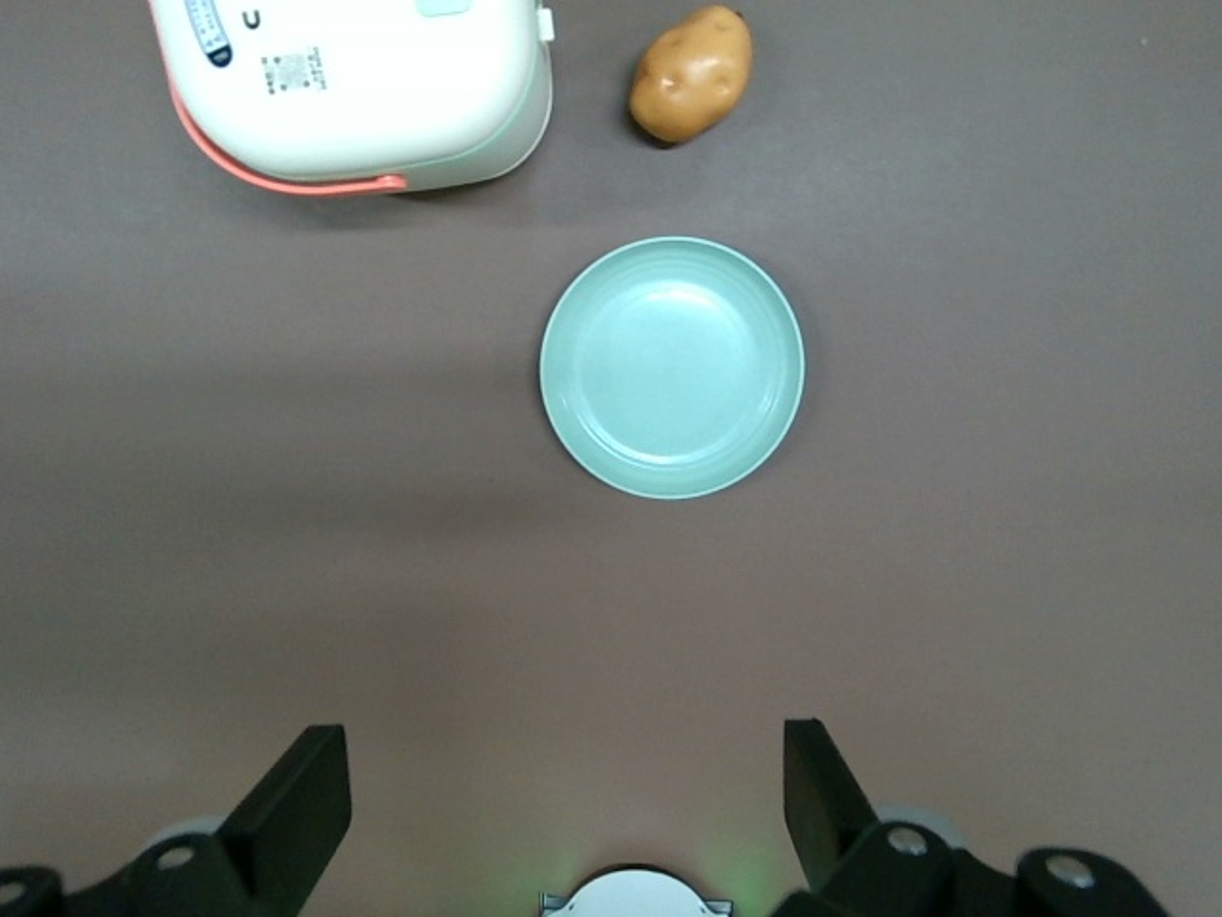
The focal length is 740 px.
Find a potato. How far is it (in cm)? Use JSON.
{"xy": [692, 77], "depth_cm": 48.0}
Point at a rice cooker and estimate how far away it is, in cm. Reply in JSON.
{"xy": [354, 86], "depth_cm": 36.7}
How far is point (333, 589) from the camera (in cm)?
63.3
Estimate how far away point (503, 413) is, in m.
0.593
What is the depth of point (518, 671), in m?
0.650
